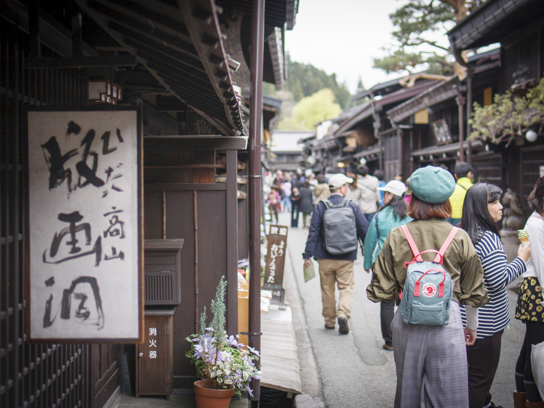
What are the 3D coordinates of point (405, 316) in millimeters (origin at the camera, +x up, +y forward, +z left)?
(-821, 3389, -969)

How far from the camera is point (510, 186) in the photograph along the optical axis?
11.8 meters

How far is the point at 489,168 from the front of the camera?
12683 millimetres

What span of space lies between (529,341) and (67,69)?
4719 millimetres

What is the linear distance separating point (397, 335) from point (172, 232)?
251 centimetres

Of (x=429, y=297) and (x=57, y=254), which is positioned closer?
(x=57, y=254)

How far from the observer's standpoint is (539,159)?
34.4 ft

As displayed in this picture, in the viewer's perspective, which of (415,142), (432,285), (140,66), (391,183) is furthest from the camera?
(415,142)

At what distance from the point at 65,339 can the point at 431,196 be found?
8.62 feet

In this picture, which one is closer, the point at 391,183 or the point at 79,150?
the point at 79,150

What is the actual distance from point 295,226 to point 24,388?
19424 millimetres

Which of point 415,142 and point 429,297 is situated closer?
point 429,297

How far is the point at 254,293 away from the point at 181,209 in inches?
45.8

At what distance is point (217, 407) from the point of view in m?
4.30

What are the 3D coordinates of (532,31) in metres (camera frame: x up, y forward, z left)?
(3.87, 10.46, -5.84)

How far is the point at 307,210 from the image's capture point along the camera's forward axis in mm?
19706

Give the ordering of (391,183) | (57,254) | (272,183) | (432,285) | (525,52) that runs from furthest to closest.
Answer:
(272,183), (525,52), (391,183), (432,285), (57,254)

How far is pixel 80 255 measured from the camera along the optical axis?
2652mm

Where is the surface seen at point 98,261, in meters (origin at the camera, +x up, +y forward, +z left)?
(-0.33, 2.66, 0.99)

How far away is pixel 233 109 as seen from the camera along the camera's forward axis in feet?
11.3

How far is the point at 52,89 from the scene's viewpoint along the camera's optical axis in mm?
3440

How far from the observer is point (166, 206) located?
193 inches

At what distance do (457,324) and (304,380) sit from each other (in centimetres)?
284
